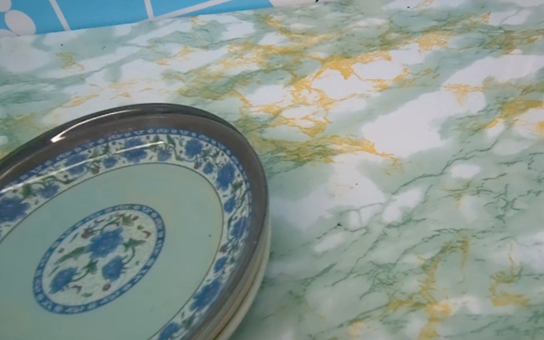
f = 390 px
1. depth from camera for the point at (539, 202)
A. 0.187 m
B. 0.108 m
A. 0.187 m
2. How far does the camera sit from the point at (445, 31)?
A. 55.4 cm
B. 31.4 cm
B. 31.4 cm
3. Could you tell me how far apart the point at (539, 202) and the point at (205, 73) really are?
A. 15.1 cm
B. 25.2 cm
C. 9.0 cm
B. 25.2 cm
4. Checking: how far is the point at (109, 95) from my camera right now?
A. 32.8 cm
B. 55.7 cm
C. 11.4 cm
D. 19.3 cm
A. 32.8 cm
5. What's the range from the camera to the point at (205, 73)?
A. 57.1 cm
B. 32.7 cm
B. 32.7 cm
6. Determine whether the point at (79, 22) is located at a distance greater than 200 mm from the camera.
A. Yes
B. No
A. Yes
